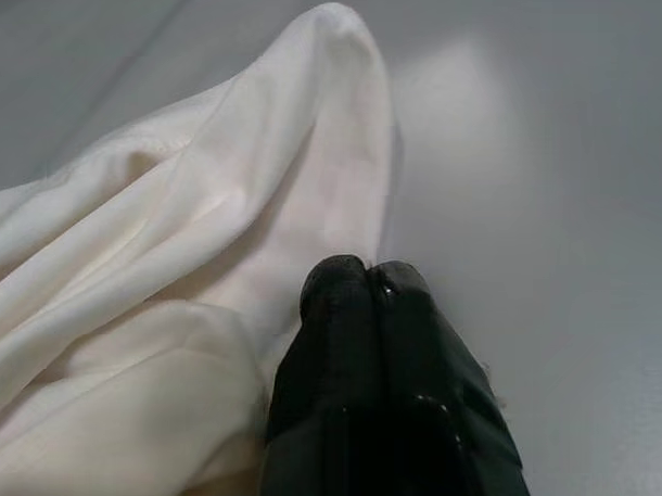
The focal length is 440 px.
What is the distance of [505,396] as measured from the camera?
0.304ft

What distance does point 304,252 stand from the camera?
11.0cm

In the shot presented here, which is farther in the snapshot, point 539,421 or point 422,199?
point 422,199

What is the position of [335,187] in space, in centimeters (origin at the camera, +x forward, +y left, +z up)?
(11.7, -0.1, 1.6)

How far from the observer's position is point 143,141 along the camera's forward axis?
0.118 meters

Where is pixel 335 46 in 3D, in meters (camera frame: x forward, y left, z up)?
(0.121, -0.001, 0.056)

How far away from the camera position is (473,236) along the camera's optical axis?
0.360ft

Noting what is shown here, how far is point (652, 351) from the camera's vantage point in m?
0.087

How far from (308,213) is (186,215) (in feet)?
0.100

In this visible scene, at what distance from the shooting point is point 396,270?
95mm

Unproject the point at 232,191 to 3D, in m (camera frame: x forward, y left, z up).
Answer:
(0.110, 0.025, 0.014)

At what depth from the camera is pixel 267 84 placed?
4.64 inches

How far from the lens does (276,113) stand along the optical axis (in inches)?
4.56

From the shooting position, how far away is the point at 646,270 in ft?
0.309

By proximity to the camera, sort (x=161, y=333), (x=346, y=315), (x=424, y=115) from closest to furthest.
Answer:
(x=346, y=315) → (x=161, y=333) → (x=424, y=115)

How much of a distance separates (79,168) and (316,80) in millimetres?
67

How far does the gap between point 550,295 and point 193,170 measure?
9.0 cm

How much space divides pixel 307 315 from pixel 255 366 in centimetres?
2.0

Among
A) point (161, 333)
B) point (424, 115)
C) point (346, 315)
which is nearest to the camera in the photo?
point (346, 315)

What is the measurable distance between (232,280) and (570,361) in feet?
0.252

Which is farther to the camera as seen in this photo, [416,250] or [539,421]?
[416,250]

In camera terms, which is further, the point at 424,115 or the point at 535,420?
the point at 424,115

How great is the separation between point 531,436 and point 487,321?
25mm
